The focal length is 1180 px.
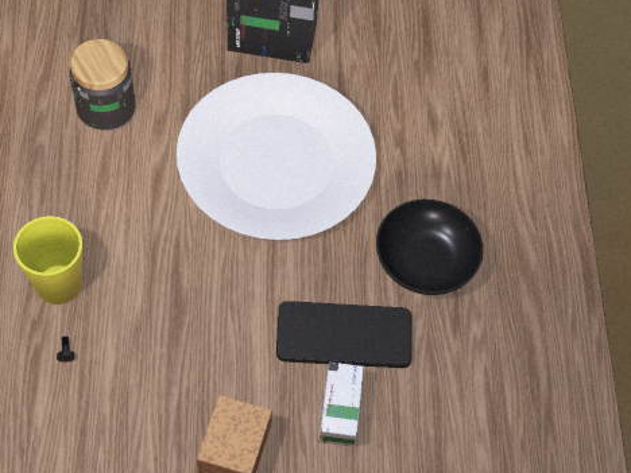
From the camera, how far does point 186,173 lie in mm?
1384

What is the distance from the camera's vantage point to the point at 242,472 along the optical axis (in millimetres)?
1179

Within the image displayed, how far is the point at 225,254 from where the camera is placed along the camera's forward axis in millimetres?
1355

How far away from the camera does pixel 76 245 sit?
4.190ft

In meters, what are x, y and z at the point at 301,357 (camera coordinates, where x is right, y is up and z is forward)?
(-0.016, -0.133, 1.288)

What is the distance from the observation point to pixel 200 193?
137.3 cm

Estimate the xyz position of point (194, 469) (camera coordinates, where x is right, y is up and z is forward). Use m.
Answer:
(-0.126, -0.244, 1.227)

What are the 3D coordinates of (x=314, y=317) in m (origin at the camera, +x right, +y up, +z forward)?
(-0.001, -0.090, 1.313)

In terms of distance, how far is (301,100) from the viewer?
1455mm

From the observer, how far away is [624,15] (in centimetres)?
273.7

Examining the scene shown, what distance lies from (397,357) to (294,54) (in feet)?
1.40

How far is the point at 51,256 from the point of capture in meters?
1.31

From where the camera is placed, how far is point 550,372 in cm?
130.6

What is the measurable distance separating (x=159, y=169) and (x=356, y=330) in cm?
31.2

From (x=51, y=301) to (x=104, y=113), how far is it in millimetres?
238
